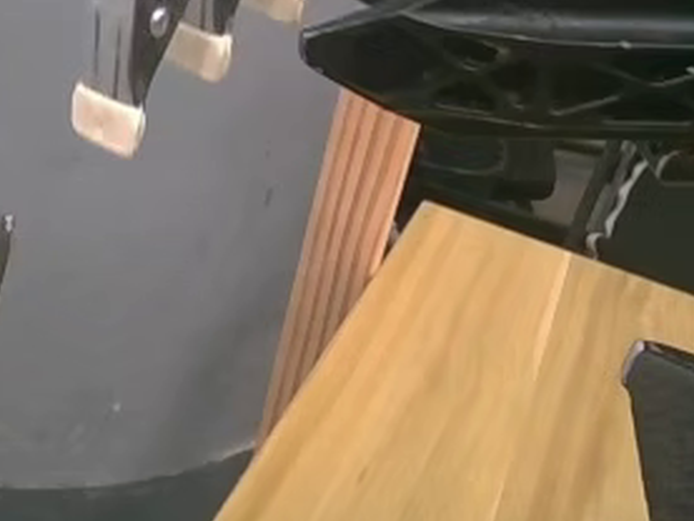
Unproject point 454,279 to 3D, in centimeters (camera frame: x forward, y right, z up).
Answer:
(52.0, 5.4, -1.0)

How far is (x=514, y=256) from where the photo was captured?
55.1 cm

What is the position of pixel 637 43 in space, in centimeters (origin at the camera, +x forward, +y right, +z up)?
(15.2, 4.3, 3.2)

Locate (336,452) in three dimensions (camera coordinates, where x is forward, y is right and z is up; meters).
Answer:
(0.395, -0.005, -0.076)

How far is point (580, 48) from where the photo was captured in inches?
5.95

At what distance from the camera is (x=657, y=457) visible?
0.105m

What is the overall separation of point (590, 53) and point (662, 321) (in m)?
0.394

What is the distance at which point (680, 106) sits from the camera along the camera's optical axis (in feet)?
0.518

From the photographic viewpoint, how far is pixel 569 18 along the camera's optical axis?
152 mm

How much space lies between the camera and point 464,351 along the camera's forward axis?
18.39 inches

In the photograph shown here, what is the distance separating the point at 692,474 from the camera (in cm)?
9.8

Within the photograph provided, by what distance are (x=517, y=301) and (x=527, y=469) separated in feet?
0.399

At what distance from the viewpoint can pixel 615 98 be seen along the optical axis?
15.7 centimetres

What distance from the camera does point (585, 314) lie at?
1.683 feet
